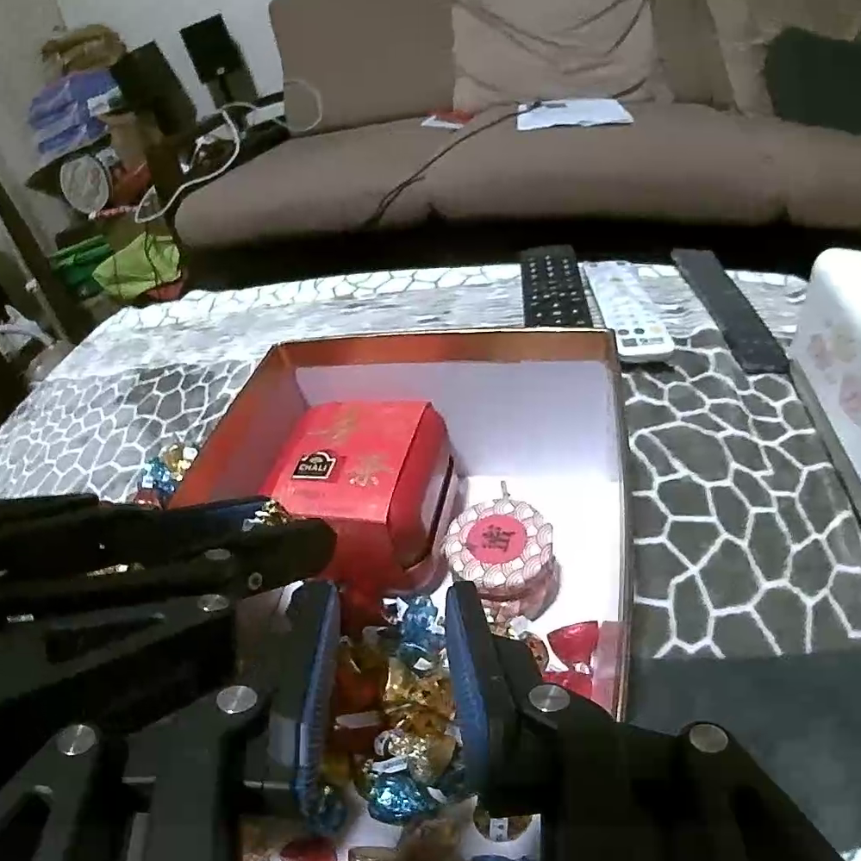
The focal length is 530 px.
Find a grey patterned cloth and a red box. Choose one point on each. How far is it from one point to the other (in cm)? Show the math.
Grey patterned cloth: pixel (751, 553), depth: about 21.0 cm
Red box: pixel (369, 467), depth: about 22.2 cm
Difference across the image: about 18.7 cm
Depth difference = 22.2 - 21.0 = 1.2 cm
Total distance = sqrt(difference across the image^2 + depth difference^2) = sqrt(18.7^2 + 1.2^2) = 18.7 cm
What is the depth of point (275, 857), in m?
0.17
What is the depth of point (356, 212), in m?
0.91
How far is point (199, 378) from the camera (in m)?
0.45
